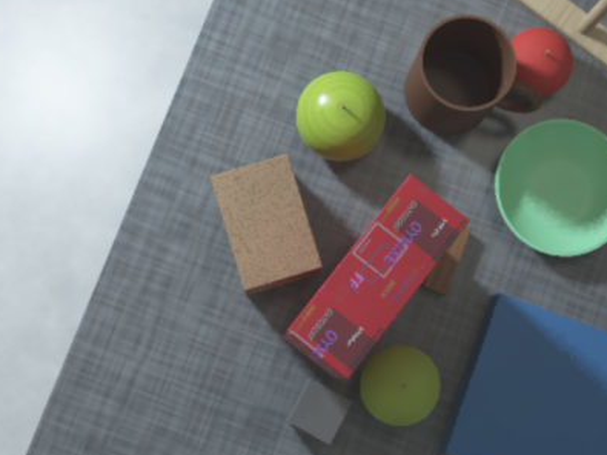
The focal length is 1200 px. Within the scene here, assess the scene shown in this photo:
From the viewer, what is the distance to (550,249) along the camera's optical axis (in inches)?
43.44

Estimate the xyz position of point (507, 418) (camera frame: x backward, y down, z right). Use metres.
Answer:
(-1.066, 0.171, 0.182)

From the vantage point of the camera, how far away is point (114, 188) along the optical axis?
5.705 ft

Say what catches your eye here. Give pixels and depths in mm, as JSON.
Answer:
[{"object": "cube", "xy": [318, 411], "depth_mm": 1062}, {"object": "bowl", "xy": [563, 186], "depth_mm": 1131}]

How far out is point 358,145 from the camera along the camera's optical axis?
1073 millimetres

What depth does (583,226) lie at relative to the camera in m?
1.125

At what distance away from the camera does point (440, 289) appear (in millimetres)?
1105

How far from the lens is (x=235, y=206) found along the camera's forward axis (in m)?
1.051

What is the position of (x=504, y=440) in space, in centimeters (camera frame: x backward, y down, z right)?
(-106.4, 18.9, 17.9)

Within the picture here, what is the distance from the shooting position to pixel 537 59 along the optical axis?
1.088m

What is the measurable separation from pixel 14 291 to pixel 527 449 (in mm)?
898

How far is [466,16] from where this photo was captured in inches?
40.75

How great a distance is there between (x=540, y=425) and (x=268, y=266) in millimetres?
281
